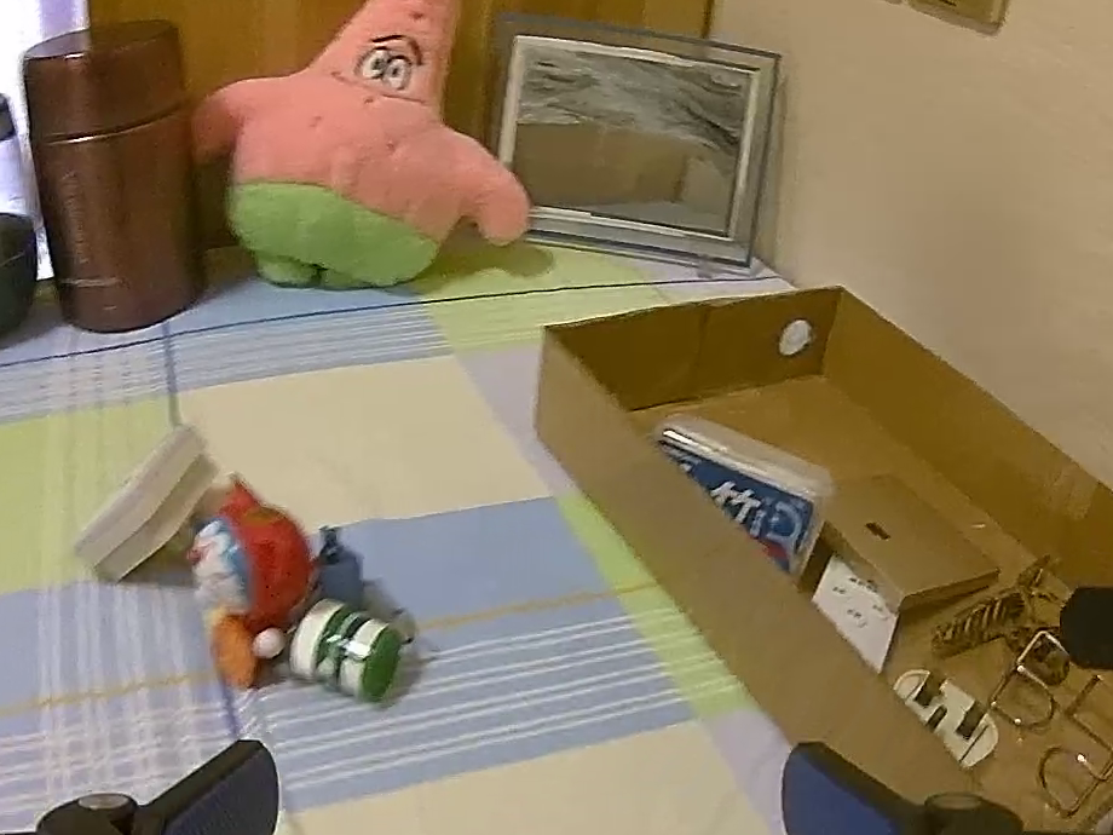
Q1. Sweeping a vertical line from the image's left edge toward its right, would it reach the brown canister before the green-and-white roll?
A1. Yes

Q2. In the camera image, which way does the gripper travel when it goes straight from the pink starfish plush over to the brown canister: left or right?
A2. Left

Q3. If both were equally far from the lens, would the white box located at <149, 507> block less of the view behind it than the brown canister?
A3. Yes

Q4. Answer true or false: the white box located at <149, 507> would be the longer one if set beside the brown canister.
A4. False

